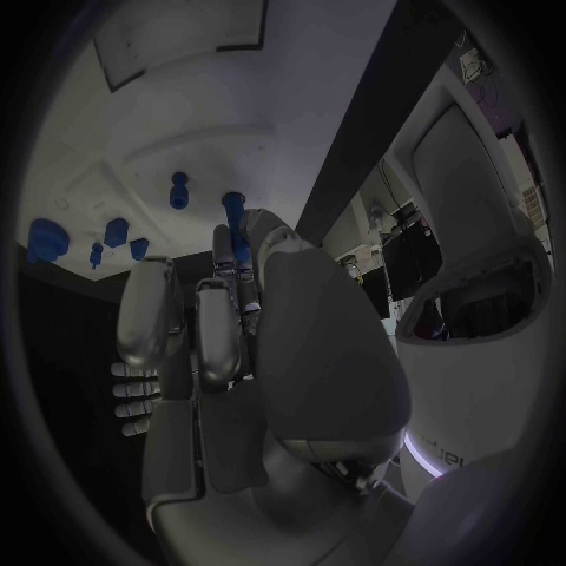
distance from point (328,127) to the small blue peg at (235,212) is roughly 3.7 inches
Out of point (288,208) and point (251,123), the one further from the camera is point (288,208).
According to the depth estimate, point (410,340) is 5.5 inches from the camera.
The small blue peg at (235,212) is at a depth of 5.1 inches.
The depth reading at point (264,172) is 4.6 inches.
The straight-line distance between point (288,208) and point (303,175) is 1.9 inches.
